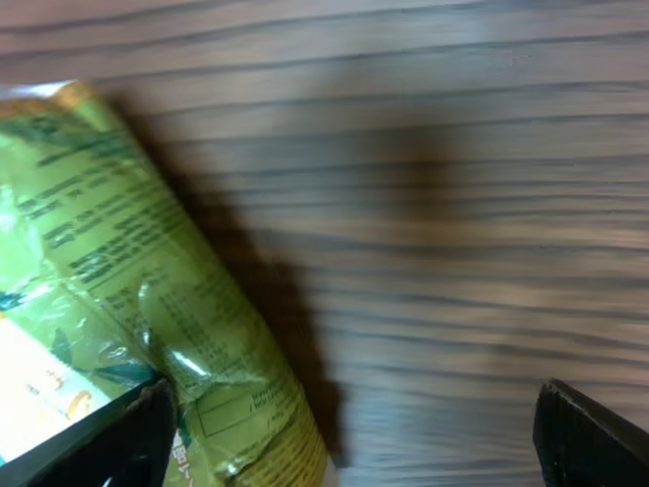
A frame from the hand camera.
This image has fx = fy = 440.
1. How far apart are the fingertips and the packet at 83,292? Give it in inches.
2.4 in.
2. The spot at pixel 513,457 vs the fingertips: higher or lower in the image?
Lower.
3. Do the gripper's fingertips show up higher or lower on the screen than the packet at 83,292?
Lower.
